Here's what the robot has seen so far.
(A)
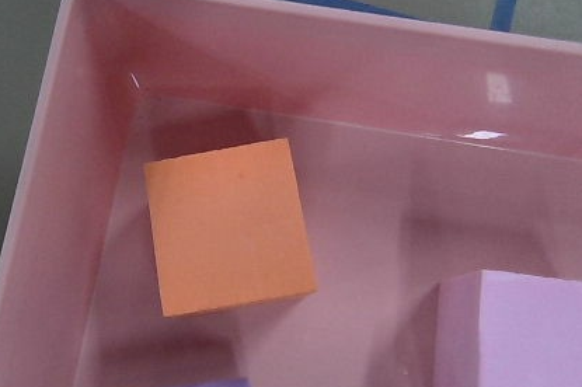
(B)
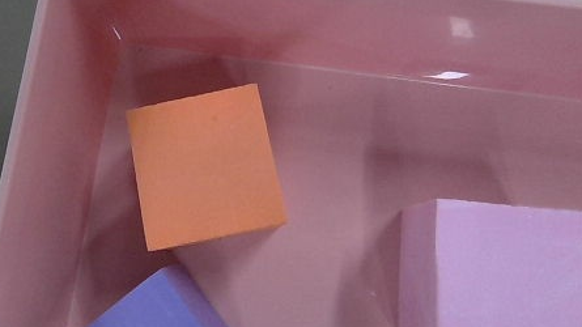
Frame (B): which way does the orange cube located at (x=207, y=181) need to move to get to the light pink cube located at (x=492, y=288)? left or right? Right
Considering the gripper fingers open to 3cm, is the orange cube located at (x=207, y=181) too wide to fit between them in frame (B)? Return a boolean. True
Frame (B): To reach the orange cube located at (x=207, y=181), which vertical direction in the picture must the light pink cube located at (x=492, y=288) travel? Up
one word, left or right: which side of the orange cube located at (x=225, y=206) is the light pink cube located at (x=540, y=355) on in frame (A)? Right
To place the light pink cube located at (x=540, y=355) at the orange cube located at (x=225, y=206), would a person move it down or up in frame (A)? Up
